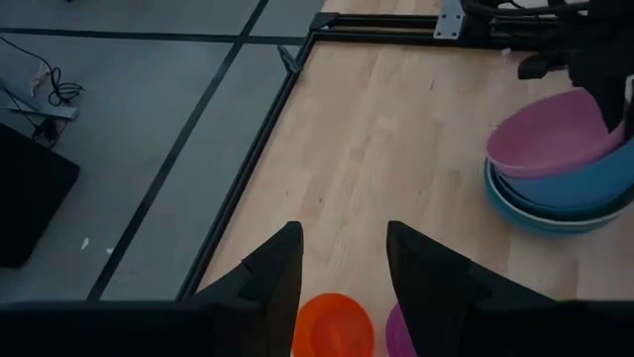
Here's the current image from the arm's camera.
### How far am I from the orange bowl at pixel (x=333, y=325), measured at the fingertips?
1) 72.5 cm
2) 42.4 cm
2

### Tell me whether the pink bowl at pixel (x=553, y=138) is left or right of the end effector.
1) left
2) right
2

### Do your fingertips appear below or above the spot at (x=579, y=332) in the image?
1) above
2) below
1

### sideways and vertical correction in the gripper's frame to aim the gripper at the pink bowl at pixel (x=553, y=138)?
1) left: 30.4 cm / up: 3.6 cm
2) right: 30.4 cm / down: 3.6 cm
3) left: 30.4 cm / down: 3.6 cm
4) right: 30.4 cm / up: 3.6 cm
2

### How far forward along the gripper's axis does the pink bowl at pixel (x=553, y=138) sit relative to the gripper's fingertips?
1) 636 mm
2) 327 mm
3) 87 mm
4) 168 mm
2

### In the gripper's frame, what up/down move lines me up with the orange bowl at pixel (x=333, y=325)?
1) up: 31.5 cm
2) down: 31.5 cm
2

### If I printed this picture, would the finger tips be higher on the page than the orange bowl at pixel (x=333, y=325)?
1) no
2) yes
2

